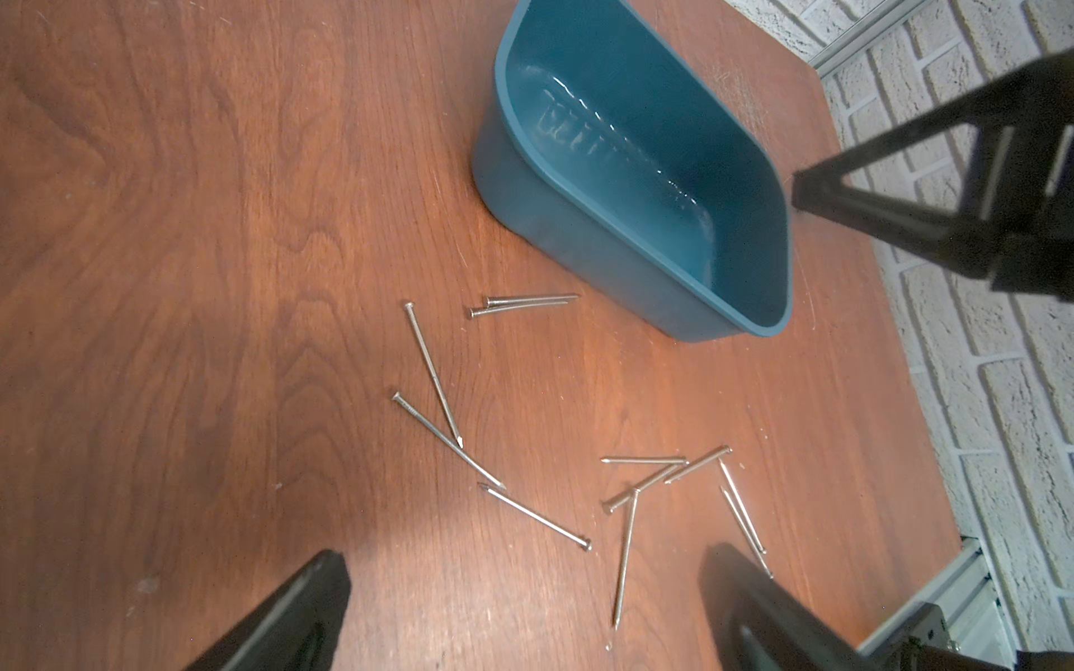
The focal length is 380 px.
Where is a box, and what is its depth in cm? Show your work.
Position in the image: (523, 191)
Opposite edges: (499, 46), (779, 333)
Span in the image = √((779 − 499)² + (333 − 46)²) = 401 px
True span ≈ 22.9 cm
Depth = focal length × true span ÷ span in the image = 380 × 22.9 ÷ 401 = 21.7 cm
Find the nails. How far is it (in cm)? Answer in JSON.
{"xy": [643, 486], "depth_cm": 24.5}
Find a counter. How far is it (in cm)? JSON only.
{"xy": [174, 232], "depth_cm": 15.6}
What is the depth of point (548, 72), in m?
0.282
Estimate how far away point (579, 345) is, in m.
0.250
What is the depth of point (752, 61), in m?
0.513
